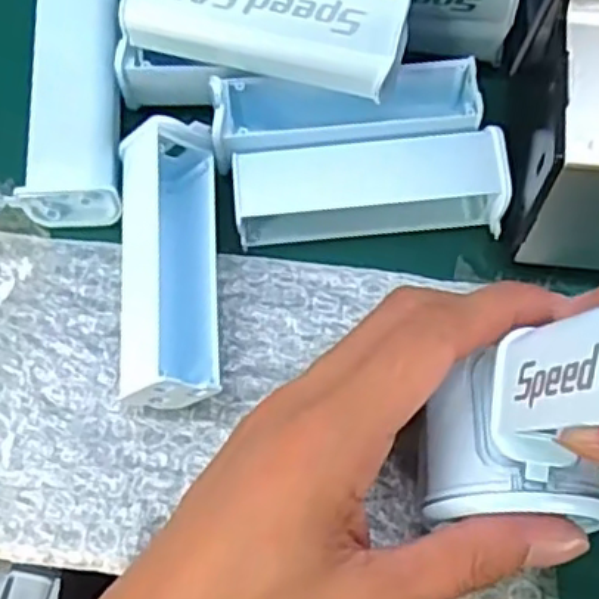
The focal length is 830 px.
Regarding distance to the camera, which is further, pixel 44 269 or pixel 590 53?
pixel 44 269

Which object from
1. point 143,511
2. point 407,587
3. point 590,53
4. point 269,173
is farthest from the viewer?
point 269,173

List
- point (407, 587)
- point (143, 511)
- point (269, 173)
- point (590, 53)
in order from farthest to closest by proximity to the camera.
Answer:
1. point (269, 173)
2. point (143, 511)
3. point (590, 53)
4. point (407, 587)

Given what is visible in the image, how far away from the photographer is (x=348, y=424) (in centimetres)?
22.0

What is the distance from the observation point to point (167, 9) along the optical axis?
30.3cm

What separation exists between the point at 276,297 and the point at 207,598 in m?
0.12

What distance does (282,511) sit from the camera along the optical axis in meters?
0.22

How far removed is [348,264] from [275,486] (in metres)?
0.12

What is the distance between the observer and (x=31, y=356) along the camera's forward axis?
12.12 inches

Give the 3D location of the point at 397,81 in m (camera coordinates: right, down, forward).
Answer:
(0.037, -0.083, 0.317)

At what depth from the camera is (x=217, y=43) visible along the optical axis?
0.999 feet

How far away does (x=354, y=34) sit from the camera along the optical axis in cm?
29.2

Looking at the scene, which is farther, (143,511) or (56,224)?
(56,224)

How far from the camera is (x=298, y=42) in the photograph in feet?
0.97

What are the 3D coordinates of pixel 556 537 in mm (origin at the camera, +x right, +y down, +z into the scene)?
(72, 67, 229)

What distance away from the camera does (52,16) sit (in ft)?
1.11

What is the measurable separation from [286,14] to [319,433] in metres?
0.16

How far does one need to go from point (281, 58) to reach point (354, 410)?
143mm

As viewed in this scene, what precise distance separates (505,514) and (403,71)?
0.562 feet

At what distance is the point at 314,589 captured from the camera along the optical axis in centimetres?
22.1

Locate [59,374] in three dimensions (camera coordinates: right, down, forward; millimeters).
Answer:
(-88, 27, 304)

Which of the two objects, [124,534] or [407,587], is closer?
[407,587]
